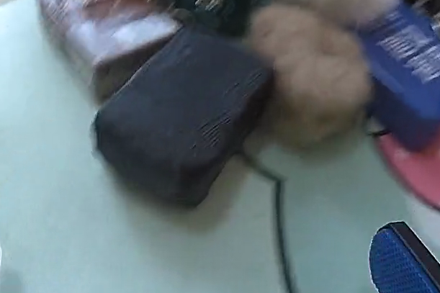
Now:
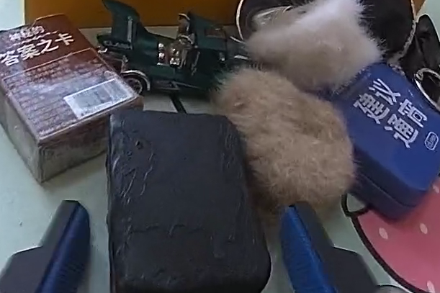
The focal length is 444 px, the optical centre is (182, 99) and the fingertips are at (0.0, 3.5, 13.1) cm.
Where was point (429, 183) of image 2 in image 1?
out of view
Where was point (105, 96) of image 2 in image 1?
[152, 29]
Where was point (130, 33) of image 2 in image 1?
out of view
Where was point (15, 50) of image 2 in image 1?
out of view
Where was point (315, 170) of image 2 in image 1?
[327, 85]
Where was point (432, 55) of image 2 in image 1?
out of view
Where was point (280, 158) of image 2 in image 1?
[297, 74]
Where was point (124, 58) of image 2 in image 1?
[170, 3]
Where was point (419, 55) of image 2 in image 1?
out of view
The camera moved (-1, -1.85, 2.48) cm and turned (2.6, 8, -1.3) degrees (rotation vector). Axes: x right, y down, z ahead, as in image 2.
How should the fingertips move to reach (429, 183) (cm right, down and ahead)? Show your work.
Same point in image 1: out of view, so can't triangulate
Depth by eye ≈ 14.4 cm
Right of the camera ≈ 9.1 cm
Down from the camera ≈ 3.1 cm
Offset = (right, down, depth) - fingertips = (9.1, 3.1, 14.4) - (0.0, 3.5, 13.1) = (9.1, -0.4, 1.3) cm
Would the fingertips close on that exact spot? no
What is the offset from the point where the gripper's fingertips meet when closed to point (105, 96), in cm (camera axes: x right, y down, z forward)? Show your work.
Same point in image 1: (152, 29)
Lens distortion: small
Without the rotation = (152, 29) rotated by (-2.6, -8, 1.3) degrees = (91, 47)
Shift in y = 47 - 96 = -49 px
Pixels from centre = 47 - 99 = -52 px
Depth = (focal length × move down - pixels from centre × move ahead) / shift = (444 × (-1.85) - (-52) × 2.48) / (-49) = (-821.4 - (-128.96)) / (-49) = -692.44 / (-49) = 14.1 cm
Right of the camera = (x - centre x) × depth / focal length = (105 - 182) × 14.1 / 444 = -2.4 cm
Down from the camera = (y - centre y) × depth / focal length = (96 - 99) × 14.1 / 444 = -0.1 cm
Offset = (right, down, depth) - fingertips = (-2.4, -0.1, 14.1) - (0.0, 3.5, 13.1) = (-2.4, -3.6, 1.0) cm
Would the fingertips close on that exact spot? no
